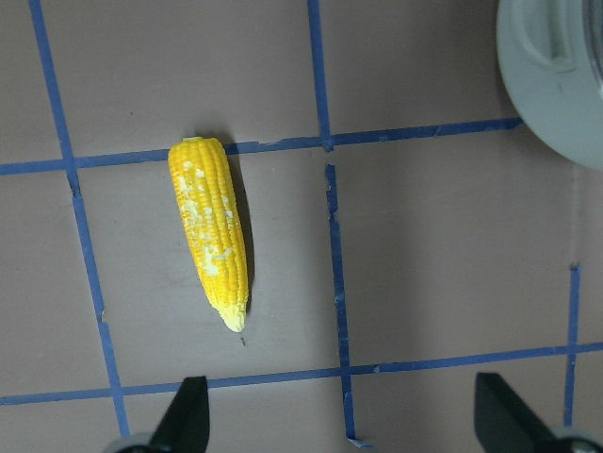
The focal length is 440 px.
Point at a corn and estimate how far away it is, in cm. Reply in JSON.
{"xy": [200, 172], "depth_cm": 36.3}
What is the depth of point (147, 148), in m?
0.41
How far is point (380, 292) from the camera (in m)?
0.44
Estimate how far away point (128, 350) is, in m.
0.45
